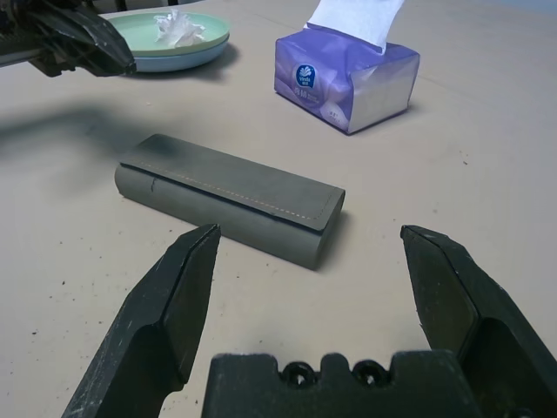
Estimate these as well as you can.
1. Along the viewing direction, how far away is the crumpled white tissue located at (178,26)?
About 39.0 centimeters.
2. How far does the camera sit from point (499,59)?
About 53.3 centimeters.
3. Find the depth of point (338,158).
About 29.9 centimeters.
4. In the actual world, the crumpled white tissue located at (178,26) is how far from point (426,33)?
About 47.0 centimeters.
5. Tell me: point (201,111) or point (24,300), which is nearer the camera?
Point (24,300).
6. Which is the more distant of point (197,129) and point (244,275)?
Point (197,129).
